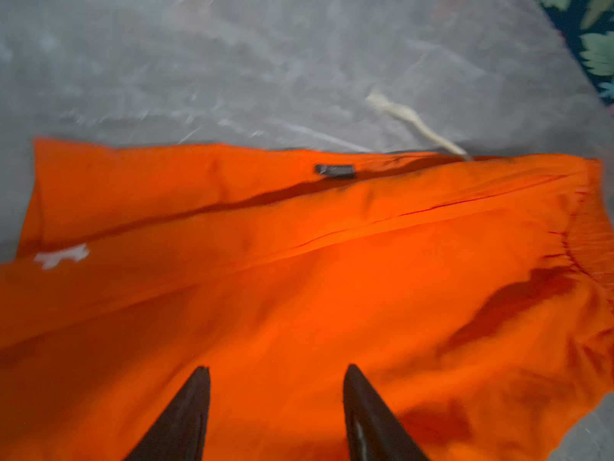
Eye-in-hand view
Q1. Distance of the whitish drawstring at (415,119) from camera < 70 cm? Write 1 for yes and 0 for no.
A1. 1

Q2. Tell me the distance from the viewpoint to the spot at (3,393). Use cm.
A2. 12.1 cm.

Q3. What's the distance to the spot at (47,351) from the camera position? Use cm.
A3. 13.3 cm.

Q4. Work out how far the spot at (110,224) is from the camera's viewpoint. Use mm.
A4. 161 mm.

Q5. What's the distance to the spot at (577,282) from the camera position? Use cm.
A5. 26.3 cm.

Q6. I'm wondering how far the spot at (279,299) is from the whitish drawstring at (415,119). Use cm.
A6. 24.3 cm.

